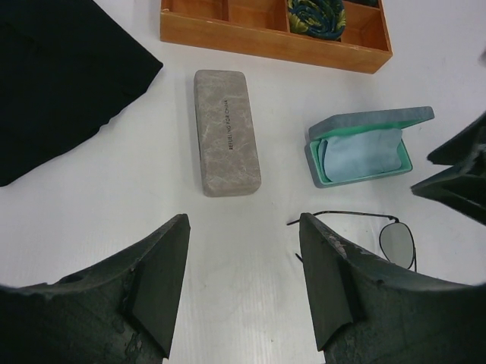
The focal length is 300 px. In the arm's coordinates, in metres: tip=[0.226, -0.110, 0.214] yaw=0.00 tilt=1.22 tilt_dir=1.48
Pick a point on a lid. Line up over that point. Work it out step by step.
Lid: at (345, 124)
Spot straight below the gripper: (199, 255)
Error right in the picture ≈ 0.152 m
Error up in the picture ≈ 0.143 m
Picture right, in the arm's axes = (cos(yaw), sin(yaw)) = (cos(0.00), sin(0.00)) = (1.000, 0.000)
Picture up, in the arm's axes = (-sin(yaw), cos(yaw)) = (0.000, 1.000)
Move = error right × picture right + error up × picture up = 0.152 × (1.000, 0.000) + 0.143 × (0.000, 1.000) = (0.152, 0.143) m
Target = tip + move = (0.226, -0.110) + (0.152, 0.143) = (0.378, 0.033) m
Length of the move = √(0.152² + 0.143²) = 0.209 m
Lined up before moving (within 0.02 m)? 0.209 ≥ 0.02, so no
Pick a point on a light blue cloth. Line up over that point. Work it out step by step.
Light blue cloth: at (368, 153)
Spot straight below the gripper: (199, 255)
Error right in the picture ≈ 0.237 m
Error up in the picture ≈ 0.148 m
Picture right, in the arm's axes = (cos(yaw), sin(yaw)) = (cos(0.00), sin(0.00)) = (1.000, 0.000)
Picture up, in the arm's axes = (-sin(yaw), cos(yaw)) = (0.000, 1.000)
Move = error right × picture right + error up × picture up = 0.237 × (1.000, 0.000) + 0.148 × (0.000, 1.000) = (0.237, 0.148) m
Target = tip + move = (0.226, -0.110) + (0.237, 0.148) = (0.463, 0.038) m
Length of the move = √(0.237² + 0.148²) = 0.279 m
Lined up before moving (within 0.02 m)? 0.279 ≥ 0.02, so no
